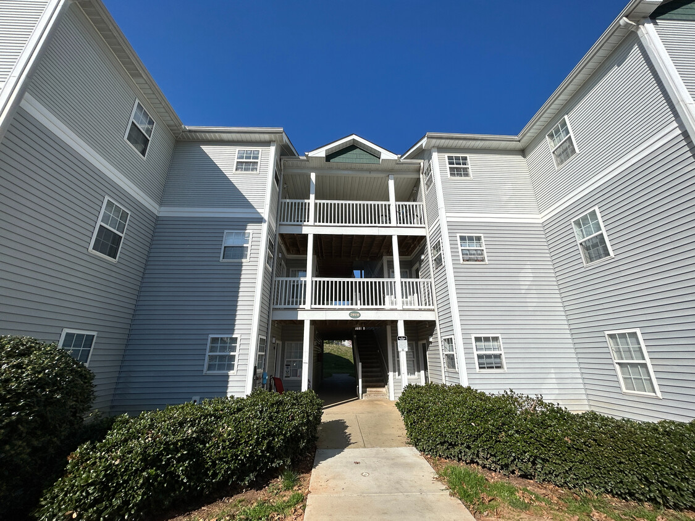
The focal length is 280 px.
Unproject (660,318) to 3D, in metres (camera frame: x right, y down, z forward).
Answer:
(6.83, 1.26, 6.19)

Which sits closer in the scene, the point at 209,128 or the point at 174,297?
the point at 174,297

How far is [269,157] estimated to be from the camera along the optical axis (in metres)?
10.4

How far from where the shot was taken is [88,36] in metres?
6.74

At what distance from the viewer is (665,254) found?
6.15 m

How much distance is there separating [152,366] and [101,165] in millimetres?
5448

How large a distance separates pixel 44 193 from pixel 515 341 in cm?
1224

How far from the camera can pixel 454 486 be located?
173 inches

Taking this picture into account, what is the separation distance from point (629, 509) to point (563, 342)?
558 cm

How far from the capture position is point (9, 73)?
17.3ft

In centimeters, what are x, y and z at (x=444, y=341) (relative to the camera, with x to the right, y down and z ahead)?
(327, 272, 958)

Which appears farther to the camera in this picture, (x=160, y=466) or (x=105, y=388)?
(x=105, y=388)

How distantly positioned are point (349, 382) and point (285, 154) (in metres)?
14.3

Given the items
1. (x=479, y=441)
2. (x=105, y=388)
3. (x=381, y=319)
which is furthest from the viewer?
(x=381, y=319)

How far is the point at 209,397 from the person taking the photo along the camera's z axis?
25.8 feet

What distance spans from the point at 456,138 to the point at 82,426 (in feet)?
41.0

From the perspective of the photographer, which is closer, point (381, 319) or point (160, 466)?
point (160, 466)

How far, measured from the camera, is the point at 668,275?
609 centimetres

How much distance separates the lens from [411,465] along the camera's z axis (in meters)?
5.27

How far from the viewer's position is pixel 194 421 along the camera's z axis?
458cm

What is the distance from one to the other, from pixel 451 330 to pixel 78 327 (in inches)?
382

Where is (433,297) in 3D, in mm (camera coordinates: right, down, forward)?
(3121, 1326, 10242)

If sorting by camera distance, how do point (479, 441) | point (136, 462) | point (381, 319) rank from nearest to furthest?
point (136, 462) → point (479, 441) → point (381, 319)
